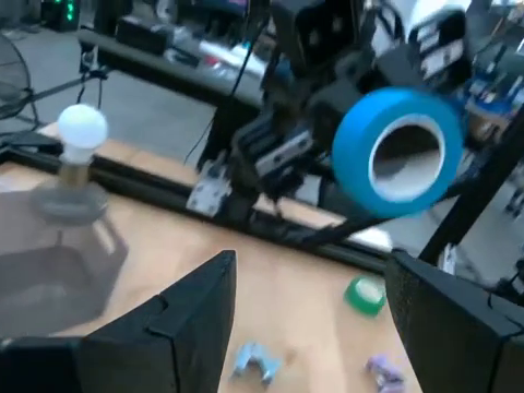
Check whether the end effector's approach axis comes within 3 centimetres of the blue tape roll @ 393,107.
nope

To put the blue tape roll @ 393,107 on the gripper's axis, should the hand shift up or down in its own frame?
up

